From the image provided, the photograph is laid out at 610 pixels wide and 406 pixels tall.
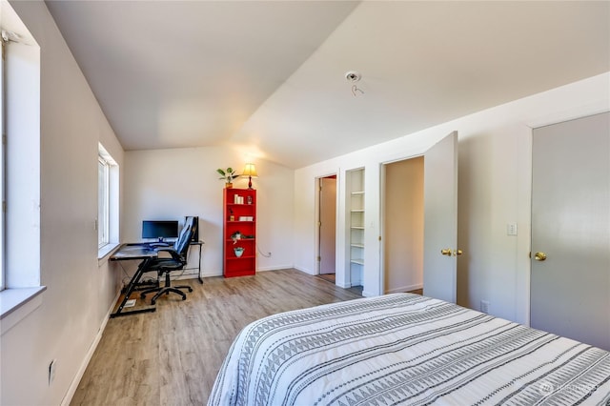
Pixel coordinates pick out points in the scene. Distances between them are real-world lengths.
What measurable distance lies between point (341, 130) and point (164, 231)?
3374mm

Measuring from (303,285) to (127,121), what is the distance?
3446 millimetres

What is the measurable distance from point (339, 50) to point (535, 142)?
1.75 m

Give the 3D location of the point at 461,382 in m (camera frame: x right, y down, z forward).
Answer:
(0.55, 0.63, 0.98)

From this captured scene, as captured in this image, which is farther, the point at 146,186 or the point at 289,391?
the point at 146,186

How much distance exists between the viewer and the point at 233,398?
132 centimetres

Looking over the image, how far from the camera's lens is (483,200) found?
8.57 feet

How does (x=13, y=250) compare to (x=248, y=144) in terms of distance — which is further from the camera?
(x=248, y=144)

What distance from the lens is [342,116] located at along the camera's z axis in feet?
10.7

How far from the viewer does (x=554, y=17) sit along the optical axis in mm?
1559

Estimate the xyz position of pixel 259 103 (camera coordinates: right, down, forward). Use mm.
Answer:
(-537, -1181, 3283)

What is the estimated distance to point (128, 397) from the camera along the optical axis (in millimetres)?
1817

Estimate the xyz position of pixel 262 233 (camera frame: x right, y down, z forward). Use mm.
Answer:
(-891, 651, 5820)

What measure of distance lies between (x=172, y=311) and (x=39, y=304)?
231 cm

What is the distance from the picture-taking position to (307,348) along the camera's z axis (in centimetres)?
119

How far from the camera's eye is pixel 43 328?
4.54 feet

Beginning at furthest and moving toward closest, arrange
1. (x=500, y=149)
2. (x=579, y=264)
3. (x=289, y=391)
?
1. (x=500, y=149)
2. (x=579, y=264)
3. (x=289, y=391)

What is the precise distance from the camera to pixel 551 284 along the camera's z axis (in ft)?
7.08

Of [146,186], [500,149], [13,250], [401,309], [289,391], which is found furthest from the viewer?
[146,186]

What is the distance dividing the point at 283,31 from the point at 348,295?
350cm

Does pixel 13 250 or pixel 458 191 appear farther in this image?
pixel 458 191

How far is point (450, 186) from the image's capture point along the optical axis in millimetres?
2537

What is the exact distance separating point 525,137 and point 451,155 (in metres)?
0.56
